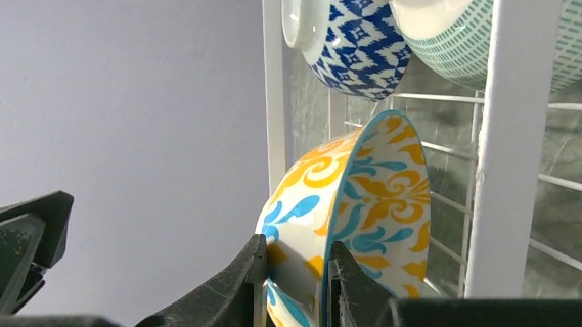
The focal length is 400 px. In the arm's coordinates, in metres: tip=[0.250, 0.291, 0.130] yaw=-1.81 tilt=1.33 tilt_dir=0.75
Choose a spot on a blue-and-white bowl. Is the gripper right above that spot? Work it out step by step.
Blue-and-white bowl: pixel (347, 37)
Where the gripper would land: (576, 211)
Error right in the image ~ -0.090 m
Error up in the image ~ 0.079 m
Image right, in the arm's axes = (cos(yaw), sin(yaw)) = (cos(-1.81), sin(-1.81)) = (-0.237, -0.972)
Image up, in the arm's axes = (-sin(yaw), cos(yaw)) = (0.972, -0.237)
Move = error right * image right + error up * image up = -0.090 * (-0.237, -0.972) + 0.079 * (0.972, -0.237) = (0.098, 0.069) m
Target = tip + move = (0.250, 0.291) + (0.098, 0.069) = (0.348, 0.360) m
Length of the move = sqrt(0.098**2 + 0.069**2) = 0.120 m
Lined up (within 0.02 m)? 0.120 >= 0.02, so no
